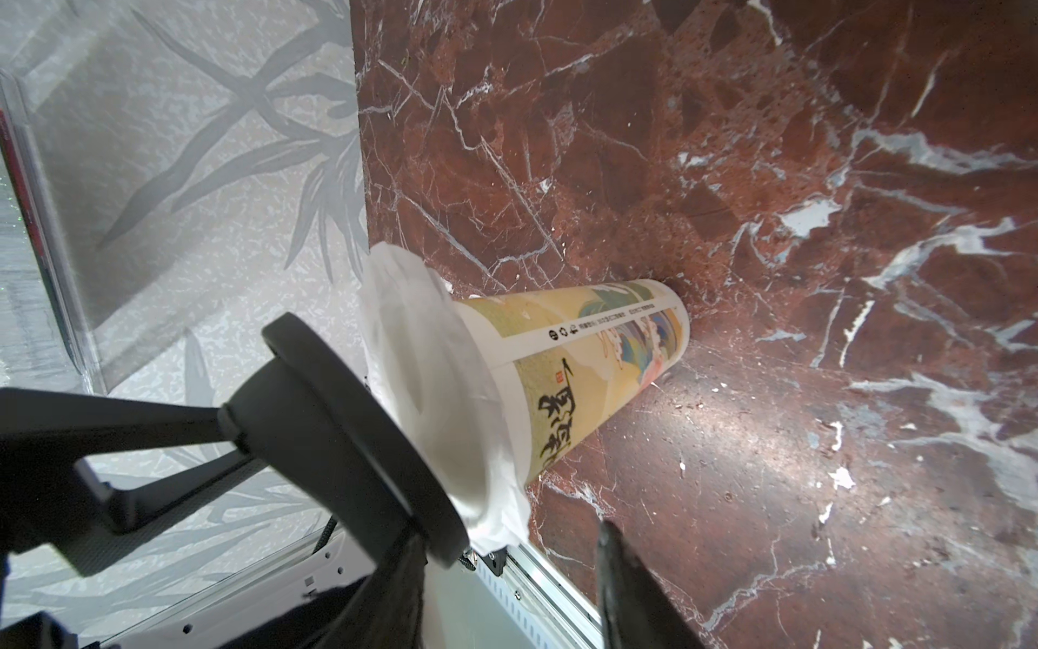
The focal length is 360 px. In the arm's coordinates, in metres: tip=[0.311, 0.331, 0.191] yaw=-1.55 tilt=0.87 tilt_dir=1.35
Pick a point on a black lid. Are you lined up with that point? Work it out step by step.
Black lid: at (348, 427)
Spot straight below the gripper: (524, 523)
Gap right in the image: about -0.023 m
Gap up in the image: about 0.029 m
Image right, in the arm's axes = (cos(yaw), sin(yaw)) = (cos(-1.55), sin(-1.55)) = (0.021, -1.000)
Image up, in the arm's axes = (-sin(yaw), cos(yaw)) = (1.000, 0.021)
Move = gap right * image right + gap up * image up = -0.023 * (0.021, -1.000) + 0.029 * (1.000, 0.021) = (0.029, 0.024) m
New position = tip + move = (0.311, 0.331) + (0.029, 0.024) = (0.340, 0.355) m
Distance to move = sqrt(0.029^2 + 0.024^2) = 0.038 m
Lined up (within 0.02 m)? 0.038 >= 0.02, so no
